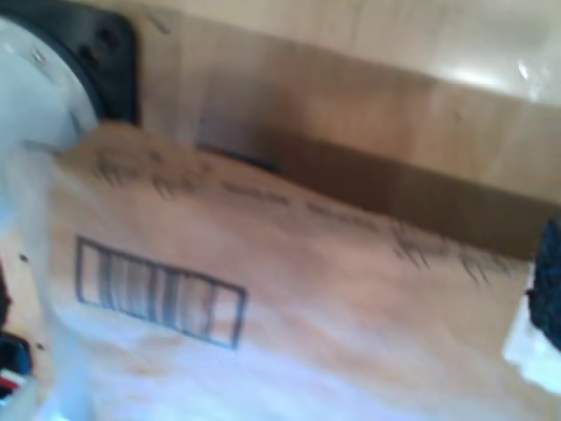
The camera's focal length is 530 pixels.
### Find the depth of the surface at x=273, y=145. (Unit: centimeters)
29

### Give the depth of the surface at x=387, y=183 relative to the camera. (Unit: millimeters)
279

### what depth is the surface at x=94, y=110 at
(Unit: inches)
11

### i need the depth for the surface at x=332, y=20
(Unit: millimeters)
244

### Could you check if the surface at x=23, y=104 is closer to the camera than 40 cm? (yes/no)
yes

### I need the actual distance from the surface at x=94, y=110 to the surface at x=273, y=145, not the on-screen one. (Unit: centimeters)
10

